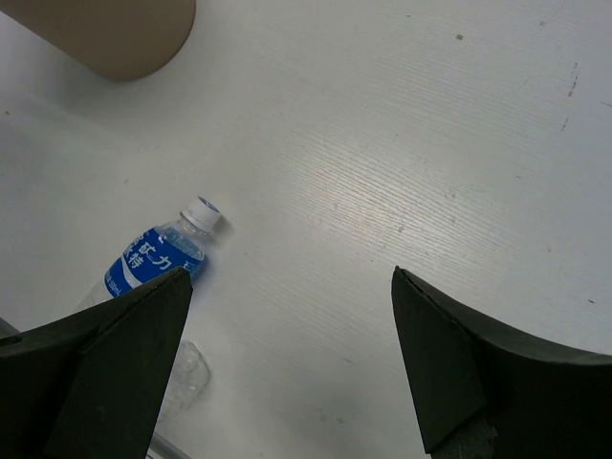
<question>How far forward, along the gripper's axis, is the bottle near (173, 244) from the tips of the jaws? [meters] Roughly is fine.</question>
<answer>approximately 0.12 meters</answer>
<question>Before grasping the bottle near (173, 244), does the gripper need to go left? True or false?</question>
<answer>true</answer>
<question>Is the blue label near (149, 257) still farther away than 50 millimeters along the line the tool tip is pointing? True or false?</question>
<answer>true</answer>
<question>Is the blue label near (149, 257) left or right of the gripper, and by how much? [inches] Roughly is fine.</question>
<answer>left by 5 inches</answer>
